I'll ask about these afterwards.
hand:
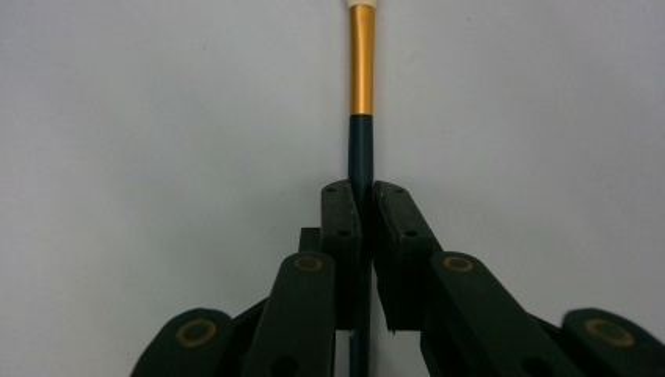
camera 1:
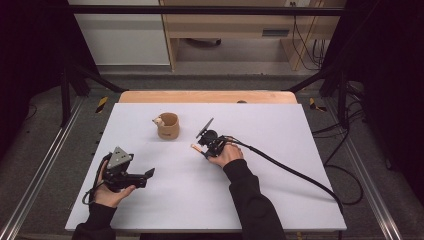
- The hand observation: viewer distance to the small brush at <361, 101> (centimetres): 10
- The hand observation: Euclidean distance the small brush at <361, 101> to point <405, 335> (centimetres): 7
